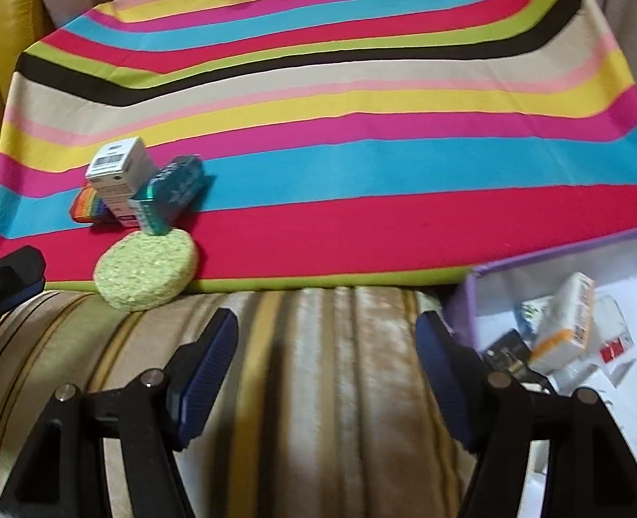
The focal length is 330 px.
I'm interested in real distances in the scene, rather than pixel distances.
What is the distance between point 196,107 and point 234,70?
9.1cm

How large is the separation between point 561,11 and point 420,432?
50.2 cm

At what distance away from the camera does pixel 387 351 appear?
15.5 centimetres

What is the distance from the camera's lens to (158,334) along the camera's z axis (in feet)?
0.532

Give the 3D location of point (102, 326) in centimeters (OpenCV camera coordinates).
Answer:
(-13.3, 4.4, 16.7)

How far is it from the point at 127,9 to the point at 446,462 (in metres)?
0.817

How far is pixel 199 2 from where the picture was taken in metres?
0.448

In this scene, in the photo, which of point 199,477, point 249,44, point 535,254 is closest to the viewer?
point 199,477

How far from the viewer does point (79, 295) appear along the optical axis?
0.669 ft

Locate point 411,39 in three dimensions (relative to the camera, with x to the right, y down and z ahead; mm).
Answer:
(133, -310, 375)

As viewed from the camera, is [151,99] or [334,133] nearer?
[334,133]

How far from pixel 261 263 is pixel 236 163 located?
111 mm

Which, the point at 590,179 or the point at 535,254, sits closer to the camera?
the point at 535,254

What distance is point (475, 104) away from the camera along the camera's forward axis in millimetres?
282

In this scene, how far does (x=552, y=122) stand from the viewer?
0.259 m

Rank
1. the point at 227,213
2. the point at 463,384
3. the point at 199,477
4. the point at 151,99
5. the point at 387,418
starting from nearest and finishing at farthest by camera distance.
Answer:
1. the point at 463,384
2. the point at 199,477
3. the point at 387,418
4. the point at 227,213
5. the point at 151,99

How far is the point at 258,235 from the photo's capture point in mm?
230

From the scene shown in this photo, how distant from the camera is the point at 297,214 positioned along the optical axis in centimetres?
23.5

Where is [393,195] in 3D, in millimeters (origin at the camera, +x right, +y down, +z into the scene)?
(56, -47, 234)

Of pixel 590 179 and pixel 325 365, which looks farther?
pixel 590 179

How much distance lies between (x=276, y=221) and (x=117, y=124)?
1.048ft

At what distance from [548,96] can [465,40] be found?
0.510ft

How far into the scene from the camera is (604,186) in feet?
0.686
